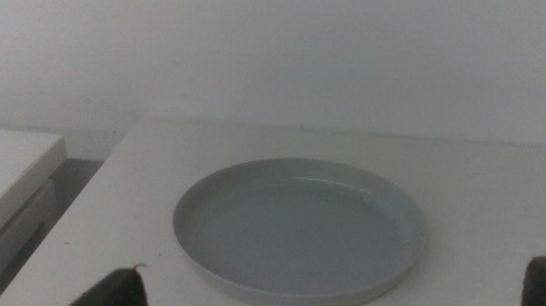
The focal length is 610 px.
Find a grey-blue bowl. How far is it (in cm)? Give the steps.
Position in the image: (297, 232)
Endpoints: (175, 235), (423, 235)
Apparent size = 423 - 175 = 248 px
Real size ≈ 17.9 cm
Depth = focal length × real size / apparent size = 610 × 17.9 / 248 = 44.0 cm
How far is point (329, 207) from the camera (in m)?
0.496
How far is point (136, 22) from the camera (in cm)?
59.9
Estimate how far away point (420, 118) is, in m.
0.631
